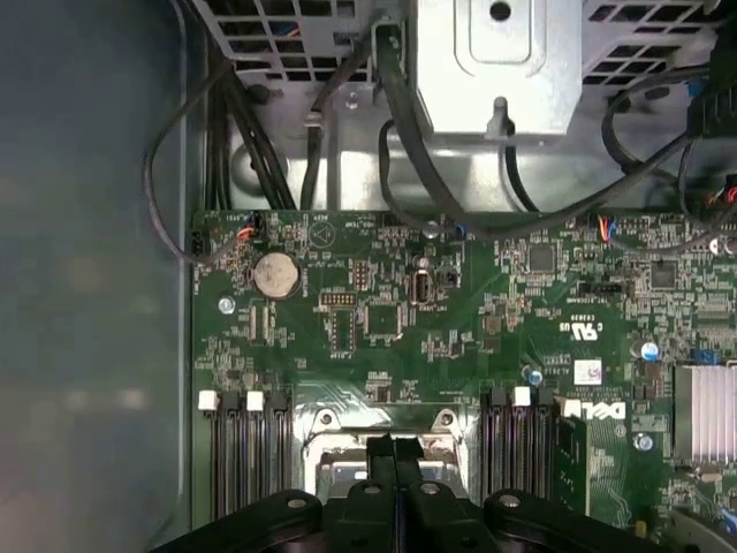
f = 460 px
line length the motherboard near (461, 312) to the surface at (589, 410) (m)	0.077
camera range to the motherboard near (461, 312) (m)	0.215
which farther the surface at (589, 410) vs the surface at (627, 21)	surface at (589, 410)
